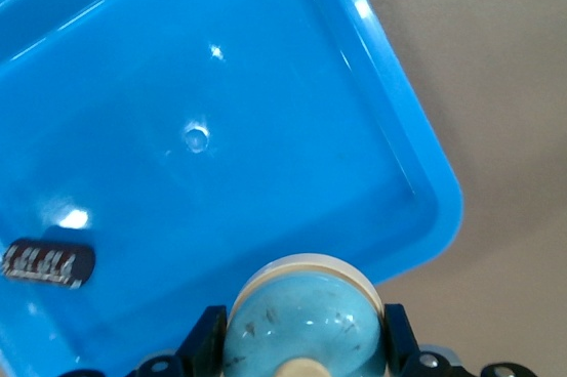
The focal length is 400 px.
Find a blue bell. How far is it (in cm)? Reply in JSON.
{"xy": [304, 337], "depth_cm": 12.4}
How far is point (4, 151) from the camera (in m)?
0.280
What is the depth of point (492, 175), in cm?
26.1
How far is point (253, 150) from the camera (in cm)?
26.7
